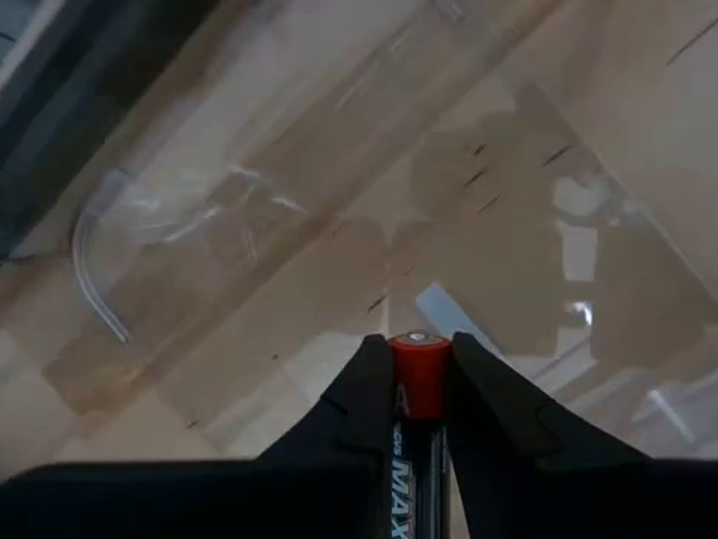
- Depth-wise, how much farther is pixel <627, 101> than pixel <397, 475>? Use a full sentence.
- Compared with pixel <397, 475>, pixel <627, 101> is farther from the lens by 0.020 m.
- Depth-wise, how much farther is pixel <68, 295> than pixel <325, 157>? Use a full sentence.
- Compared with pixel <325, 157>, pixel <68, 295> is farther from the lens by 0.029 m.
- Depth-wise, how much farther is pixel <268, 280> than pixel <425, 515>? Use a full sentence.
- Compared with pixel <425, 515>, pixel <268, 280> is farther from the lens by 0.051 m.
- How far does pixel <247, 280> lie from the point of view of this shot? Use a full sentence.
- Seen from the camera, pixel <247, 280> lies at a depth of 0.147 m.
